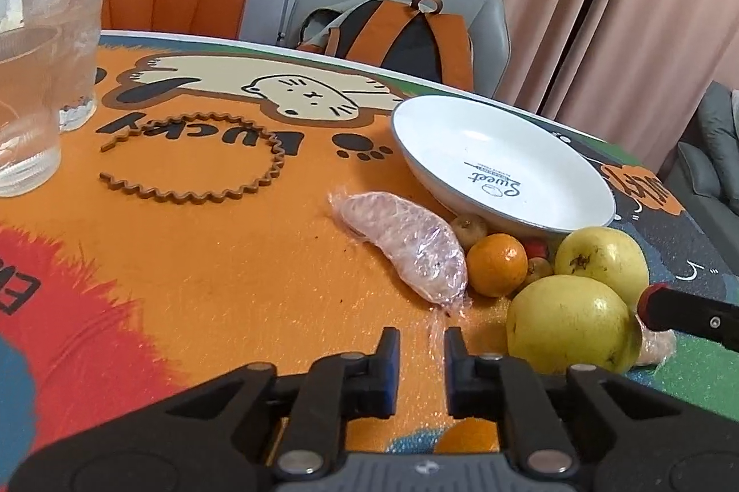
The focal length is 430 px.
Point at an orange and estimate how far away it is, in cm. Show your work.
Location: (497, 261)
Edges: (493, 234), (501, 297)
Size in the image = √((501 − 493)² + (297 − 234)²) = 64 px
Actual size ≈ 3.8 cm
Distance from the camera = focal length × actual size ÷ size in the image = 430 × 3.8 ÷ 64 = 25.5 cm
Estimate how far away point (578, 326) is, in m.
0.19
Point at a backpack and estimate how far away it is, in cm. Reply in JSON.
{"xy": [389, 34], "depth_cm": 74.7}
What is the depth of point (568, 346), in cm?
19.0
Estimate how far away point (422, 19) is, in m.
0.78
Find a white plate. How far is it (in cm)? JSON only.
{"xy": [485, 160], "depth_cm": 39.6}
